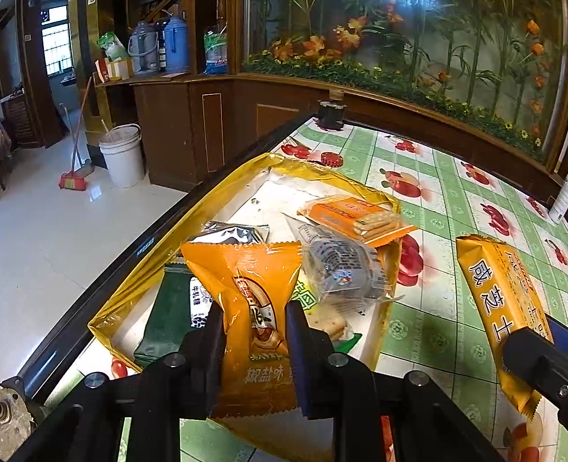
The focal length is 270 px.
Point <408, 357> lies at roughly 19.8 cm from the camera.
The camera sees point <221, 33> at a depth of 112.1 cm.
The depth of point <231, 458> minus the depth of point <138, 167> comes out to -153.2 cm.
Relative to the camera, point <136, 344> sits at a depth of 18.0 cm.
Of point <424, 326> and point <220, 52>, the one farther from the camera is point <220, 52>.
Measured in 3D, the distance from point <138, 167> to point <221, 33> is 107.0 cm.
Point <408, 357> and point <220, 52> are 151.4 cm apart.
